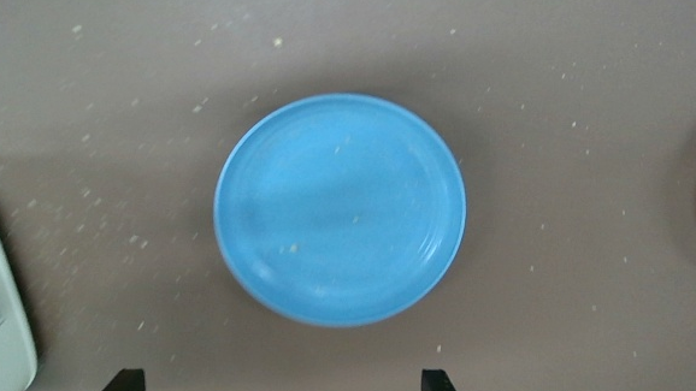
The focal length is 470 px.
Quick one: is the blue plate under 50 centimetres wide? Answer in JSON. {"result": true}
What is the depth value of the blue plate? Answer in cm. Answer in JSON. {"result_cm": 38.4}
